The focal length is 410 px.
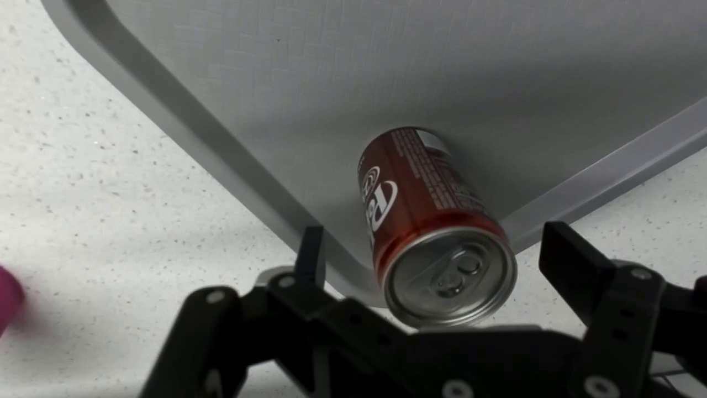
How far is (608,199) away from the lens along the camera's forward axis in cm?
25.6

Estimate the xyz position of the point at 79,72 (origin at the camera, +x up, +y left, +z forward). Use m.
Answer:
(0.066, 0.143, 0.209)

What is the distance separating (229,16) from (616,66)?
21.1cm

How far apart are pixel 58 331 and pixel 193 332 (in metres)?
0.267

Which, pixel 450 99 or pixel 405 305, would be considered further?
pixel 450 99

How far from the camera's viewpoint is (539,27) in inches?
8.45

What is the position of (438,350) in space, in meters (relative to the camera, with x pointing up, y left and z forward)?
(-0.031, -0.017, 0.083)

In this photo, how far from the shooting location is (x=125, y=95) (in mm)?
199

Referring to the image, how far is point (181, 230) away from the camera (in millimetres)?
255

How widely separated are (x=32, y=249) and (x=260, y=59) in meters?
0.190

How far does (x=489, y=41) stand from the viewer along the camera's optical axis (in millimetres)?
216

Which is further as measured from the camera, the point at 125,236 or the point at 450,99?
the point at 125,236

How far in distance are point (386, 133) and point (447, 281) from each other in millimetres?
97

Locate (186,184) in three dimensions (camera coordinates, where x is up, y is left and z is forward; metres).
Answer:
(0.009, 0.101, 0.241)

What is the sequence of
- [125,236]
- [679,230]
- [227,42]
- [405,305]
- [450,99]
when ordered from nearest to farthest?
[405,305] < [227,42] < [450,99] < [125,236] < [679,230]

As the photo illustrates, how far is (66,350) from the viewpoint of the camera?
299 millimetres

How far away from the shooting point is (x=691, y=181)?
27.0 cm

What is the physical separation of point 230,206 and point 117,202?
6.4 centimetres

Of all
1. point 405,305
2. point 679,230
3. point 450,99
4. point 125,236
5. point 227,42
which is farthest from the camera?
point 679,230

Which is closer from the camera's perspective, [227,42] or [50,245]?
[227,42]

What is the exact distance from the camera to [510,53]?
220 millimetres

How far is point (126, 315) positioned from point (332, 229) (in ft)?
0.527

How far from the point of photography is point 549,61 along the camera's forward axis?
22.3cm
